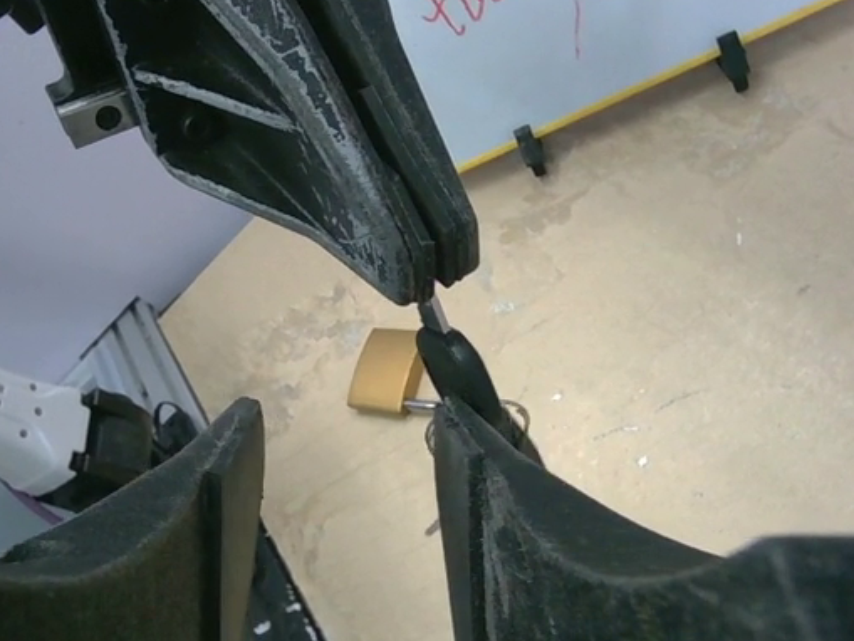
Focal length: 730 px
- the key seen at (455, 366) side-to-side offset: right by 0.021 meters
